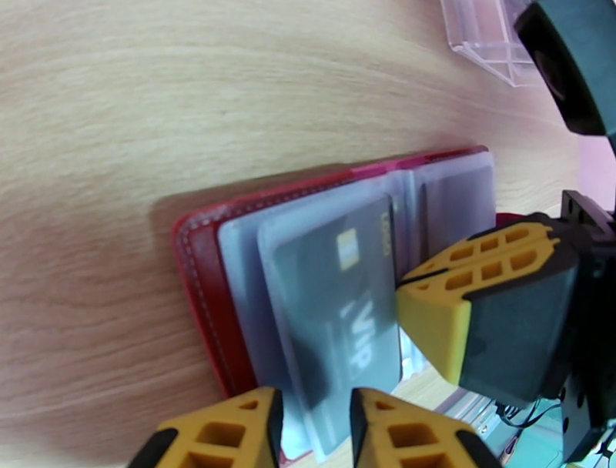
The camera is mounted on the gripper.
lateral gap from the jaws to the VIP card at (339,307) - Right 0.7 cm.
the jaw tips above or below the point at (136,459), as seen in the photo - Above.
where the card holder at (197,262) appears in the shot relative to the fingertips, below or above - Above.
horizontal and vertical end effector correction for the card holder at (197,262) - Left 3.1 cm, then up 4.4 cm.
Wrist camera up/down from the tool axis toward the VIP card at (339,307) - Up.
